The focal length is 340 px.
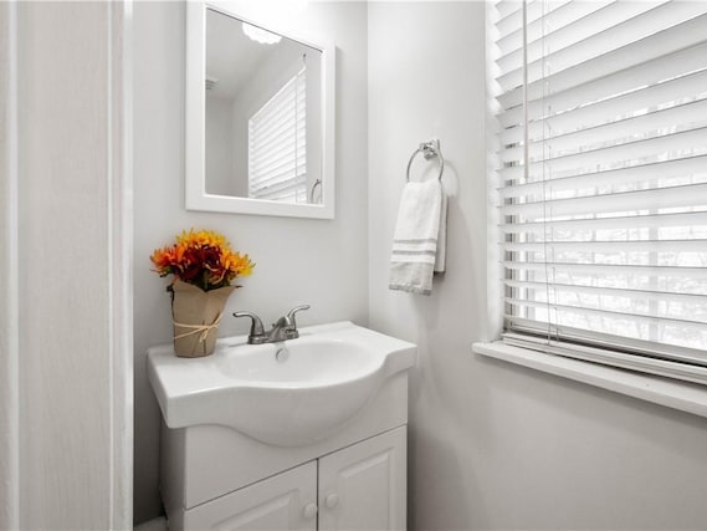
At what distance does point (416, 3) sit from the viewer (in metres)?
1.20

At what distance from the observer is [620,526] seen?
70 centimetres

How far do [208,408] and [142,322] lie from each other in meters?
0.46

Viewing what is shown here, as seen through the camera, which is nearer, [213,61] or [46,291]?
[46,291]

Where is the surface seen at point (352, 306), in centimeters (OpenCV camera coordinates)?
(0, 17, 140)

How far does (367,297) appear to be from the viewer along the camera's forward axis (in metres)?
1.44

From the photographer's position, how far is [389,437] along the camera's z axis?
1.00 meters

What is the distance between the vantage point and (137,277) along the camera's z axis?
3.33ft

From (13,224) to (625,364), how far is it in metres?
0.98

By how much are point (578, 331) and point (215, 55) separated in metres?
1.33

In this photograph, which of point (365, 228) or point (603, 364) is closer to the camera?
point (603, 364)

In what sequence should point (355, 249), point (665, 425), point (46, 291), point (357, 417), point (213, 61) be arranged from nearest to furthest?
point (46, 291) → point (665, 425) → point (357, 417) → point (213, 61) → point (355, 249)

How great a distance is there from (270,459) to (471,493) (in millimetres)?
631

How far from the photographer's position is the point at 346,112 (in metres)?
1.39

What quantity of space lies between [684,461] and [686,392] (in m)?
0.13

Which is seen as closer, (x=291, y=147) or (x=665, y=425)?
(x=665, y=425)

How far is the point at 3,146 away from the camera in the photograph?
0.21 meters

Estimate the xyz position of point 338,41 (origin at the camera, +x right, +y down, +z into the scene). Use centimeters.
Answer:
(-6, -88, 136)

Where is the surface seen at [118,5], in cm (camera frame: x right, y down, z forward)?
(-17, -19, 25)

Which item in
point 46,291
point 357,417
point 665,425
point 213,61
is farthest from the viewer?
point 213,61

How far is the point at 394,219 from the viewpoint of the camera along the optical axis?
4.30 ft

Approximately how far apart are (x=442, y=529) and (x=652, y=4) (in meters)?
1.49

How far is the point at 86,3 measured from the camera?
24cm
